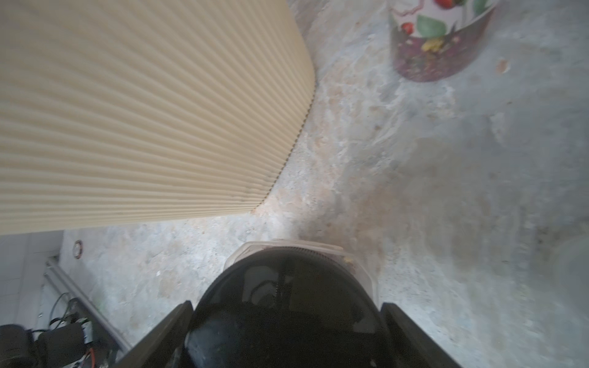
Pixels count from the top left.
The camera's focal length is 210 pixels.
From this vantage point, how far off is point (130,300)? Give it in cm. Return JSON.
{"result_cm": 35.8}
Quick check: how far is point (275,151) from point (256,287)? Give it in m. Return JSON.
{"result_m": 0.131}
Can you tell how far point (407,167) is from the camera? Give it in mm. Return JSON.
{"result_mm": 175}
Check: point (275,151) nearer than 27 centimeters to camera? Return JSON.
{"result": true}
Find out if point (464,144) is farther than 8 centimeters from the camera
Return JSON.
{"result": true}
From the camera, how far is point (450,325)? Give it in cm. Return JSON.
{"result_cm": 15.3}
